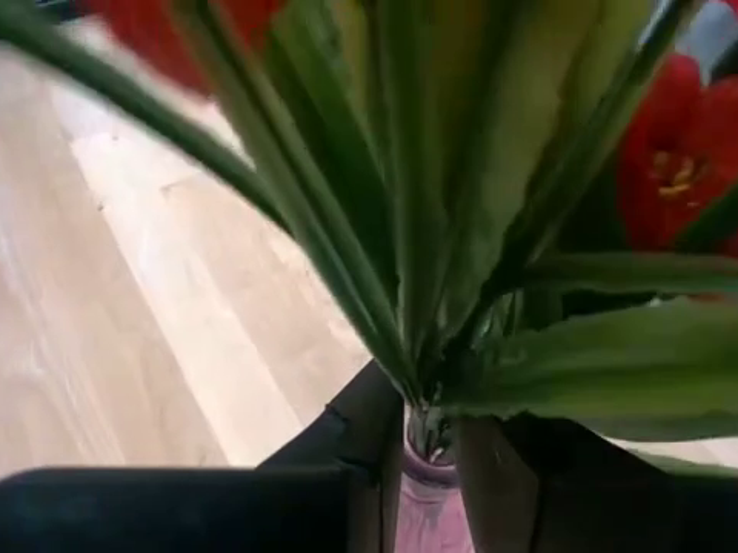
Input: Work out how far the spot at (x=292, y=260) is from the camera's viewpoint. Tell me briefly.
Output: About 15 inches from the camera.
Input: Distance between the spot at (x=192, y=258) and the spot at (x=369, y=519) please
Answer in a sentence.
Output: That's roughly 14 inches.
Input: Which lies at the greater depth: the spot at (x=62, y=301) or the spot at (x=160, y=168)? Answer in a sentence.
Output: The spot at (x=160, y=168) is the more distant one.
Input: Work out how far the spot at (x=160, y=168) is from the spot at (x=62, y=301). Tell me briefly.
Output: Approximately 5 inches.
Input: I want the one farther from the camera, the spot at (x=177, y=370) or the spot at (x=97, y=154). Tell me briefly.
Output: The spot at (x=97, y=154), by depth.
